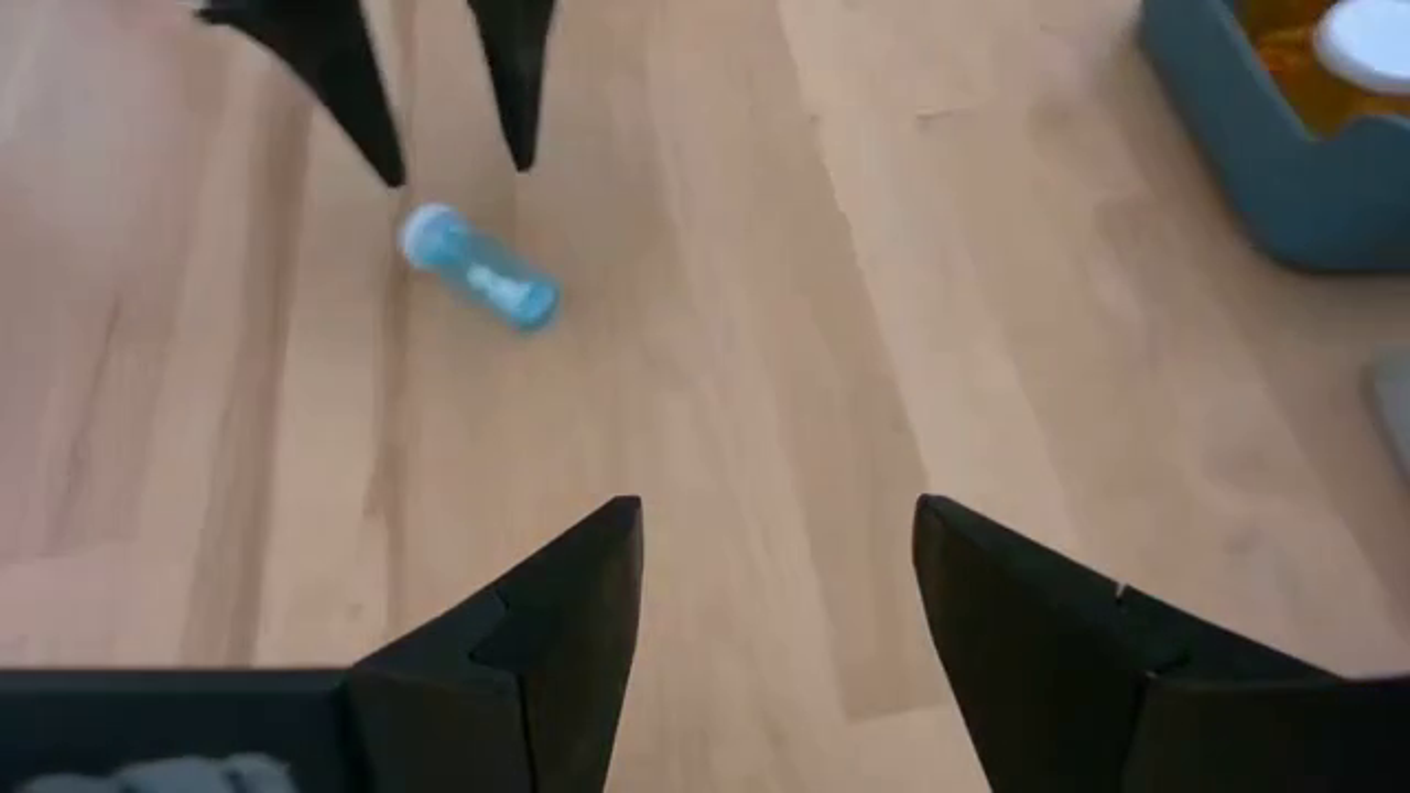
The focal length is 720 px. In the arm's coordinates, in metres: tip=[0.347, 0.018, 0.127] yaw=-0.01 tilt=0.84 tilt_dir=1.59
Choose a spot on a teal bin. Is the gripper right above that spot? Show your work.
Teal bin: at (1318, 188)
Going straight down, the gripper lands at: (755, 653)
Error right in the image ≈ 0.210 m
Error up in the image ≈ 0.156 m
Image right, in the arm's axes = (cos(yaw), sin(yaw)) = (cos(-0.01), sin(-0.01)) = (1.000, -0.010)
Image up, in the arm's axes = (-sin(yaw), cos(yaw)) = (0.010, 1.000)
Move = error right * image right + error up * image up = 0.210 * (1.000, -0.010) + 0.156 * (0.010, 1.000) = (0.212, 0.154) m
Goal = tip + move = (0.347, 0.018) + (0.212, 0.154) = (0.559, 0.172) m
Distance to move = sqrt(0.212^2 + 0.154^2) = 0.262 m
Lined up (within 0.02 m)? 0.262 >= 0.02, so no
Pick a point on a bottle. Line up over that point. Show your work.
Bottle: at (448, 250)
Going straight down, the gripper lands at: (755, 653)
Error right in the image ≈ -0.118 m
Error up in the image ≈ 0.149 m
Image right, in the arm's axes = (cos(yaw), sin(yaw)) = (cos(-0.01), sin(-0.01)) = (1.000, -0.010)
Image up, in the arm's axes = (-sin(yaw), cos(yaw)) = (0.010, 1.000)
Move = error right * image right + error up * image up = -0.118 * (1.000, -0.010) + 0.149 * (0.010, 1.000) = (-0.117, 0.150) m
Goal = tip + move = (0.347, 0.018) + (-0.117, 0.150) = (0.230, 0.168) m
Distance to move = sqrt((-0.117)^2 + 0.150^2) = 0.190 m
Lined up before the move (within 0.02 m)? 0.190 >= 0.02, so no
